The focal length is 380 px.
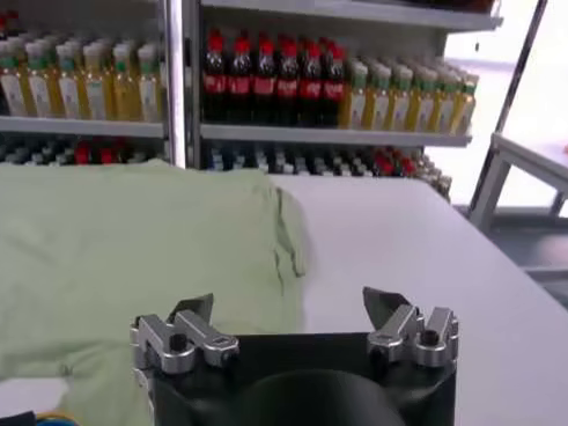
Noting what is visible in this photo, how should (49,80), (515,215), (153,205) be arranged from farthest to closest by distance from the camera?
(515,215)
(49,80)
(153,205)

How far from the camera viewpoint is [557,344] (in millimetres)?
362

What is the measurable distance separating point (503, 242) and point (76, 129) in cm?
214.1

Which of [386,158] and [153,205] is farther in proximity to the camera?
[386,158]

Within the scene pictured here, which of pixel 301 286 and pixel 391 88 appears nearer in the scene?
pixel 301 286

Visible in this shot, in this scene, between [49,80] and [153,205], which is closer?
[153,205]

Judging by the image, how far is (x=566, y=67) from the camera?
1.894 metres

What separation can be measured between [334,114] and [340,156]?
0.852 feet

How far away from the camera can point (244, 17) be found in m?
1.307

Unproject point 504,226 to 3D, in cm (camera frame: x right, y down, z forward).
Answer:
(133.6, 8.0, 228.5)

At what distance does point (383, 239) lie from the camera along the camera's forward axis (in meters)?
0.511

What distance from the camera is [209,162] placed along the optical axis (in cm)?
132.6

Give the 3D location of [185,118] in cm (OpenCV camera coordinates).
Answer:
(-26.6, -25.4, 102.1)

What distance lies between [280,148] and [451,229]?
0.922 meters

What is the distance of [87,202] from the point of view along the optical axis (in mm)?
521

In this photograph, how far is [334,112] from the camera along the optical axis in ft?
3.922

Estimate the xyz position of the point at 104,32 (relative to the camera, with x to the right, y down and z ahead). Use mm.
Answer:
(-608, -609, 1273)

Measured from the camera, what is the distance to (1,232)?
0.437 metres

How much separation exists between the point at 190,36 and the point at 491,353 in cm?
98.6

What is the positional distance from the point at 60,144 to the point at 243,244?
1.138 metres

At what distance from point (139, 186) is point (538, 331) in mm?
540

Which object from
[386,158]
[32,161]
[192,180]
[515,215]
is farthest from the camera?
[515,215]

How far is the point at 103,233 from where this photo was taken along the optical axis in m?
0.460
